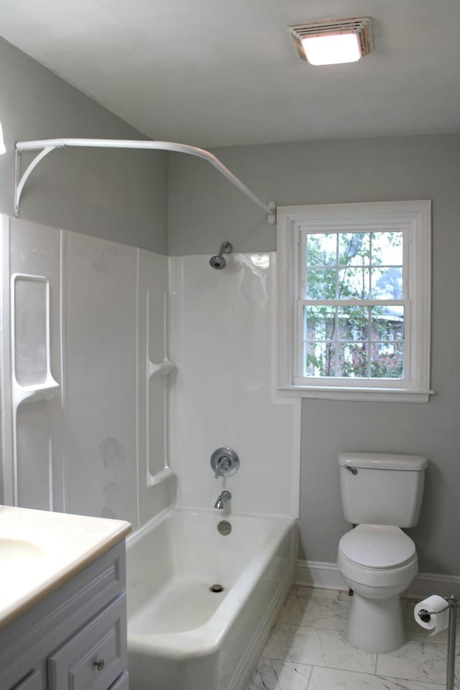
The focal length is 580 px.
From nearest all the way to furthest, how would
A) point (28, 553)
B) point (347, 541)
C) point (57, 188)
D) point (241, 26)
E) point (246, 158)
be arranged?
point (28, 553) → point (241, 26) → point (57, 188) → point (347, 541) → point (246, 158)

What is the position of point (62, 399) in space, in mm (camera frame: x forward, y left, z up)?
(2332, 669, -220)

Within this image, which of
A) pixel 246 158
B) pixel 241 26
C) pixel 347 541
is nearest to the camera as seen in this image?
pixel 241 26

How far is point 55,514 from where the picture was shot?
1739mm

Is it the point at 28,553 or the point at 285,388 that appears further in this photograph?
the point at 285,388

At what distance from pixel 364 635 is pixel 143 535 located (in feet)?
3.81

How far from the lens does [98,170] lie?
8.62 ft

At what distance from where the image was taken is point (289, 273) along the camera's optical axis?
329 cm

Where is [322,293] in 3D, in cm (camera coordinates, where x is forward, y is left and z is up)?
(335, -53, 30)

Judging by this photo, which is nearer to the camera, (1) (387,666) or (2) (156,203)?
(1) (387,666)

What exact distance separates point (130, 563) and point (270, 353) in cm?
134

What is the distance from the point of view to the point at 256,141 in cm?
324

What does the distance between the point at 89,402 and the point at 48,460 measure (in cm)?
38

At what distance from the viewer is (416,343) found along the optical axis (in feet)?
10.3

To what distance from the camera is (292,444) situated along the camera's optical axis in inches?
130

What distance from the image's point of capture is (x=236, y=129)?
303 centimetres

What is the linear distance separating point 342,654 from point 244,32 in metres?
2.59

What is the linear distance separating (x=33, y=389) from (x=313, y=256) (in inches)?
73.4

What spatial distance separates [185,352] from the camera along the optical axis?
345 centimetres

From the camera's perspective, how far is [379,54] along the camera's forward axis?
2.15 m

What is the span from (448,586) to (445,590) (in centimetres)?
2

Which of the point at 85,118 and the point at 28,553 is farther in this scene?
the point at 85,118

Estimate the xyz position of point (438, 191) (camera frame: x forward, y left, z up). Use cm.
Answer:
(308, -110, 81)
